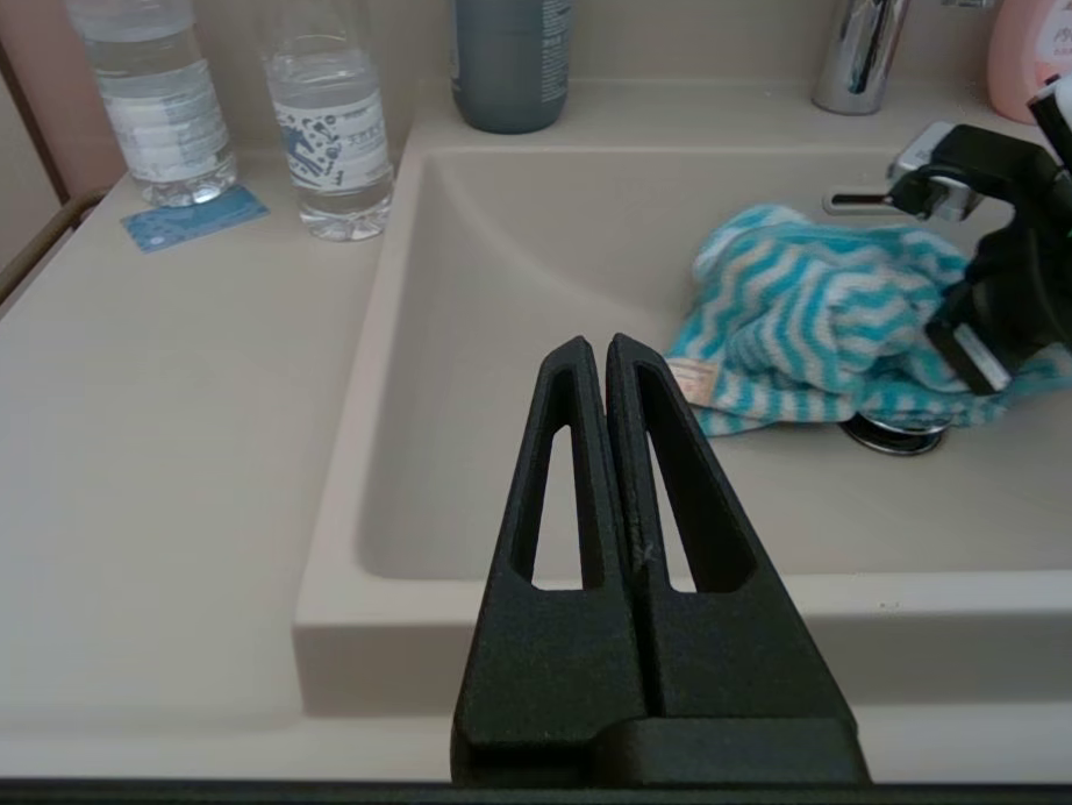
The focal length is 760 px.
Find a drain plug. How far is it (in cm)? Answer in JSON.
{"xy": [891, 433], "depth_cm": 43.0}
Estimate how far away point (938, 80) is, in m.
0.538
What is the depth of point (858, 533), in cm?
39.1
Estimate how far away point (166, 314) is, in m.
0.417
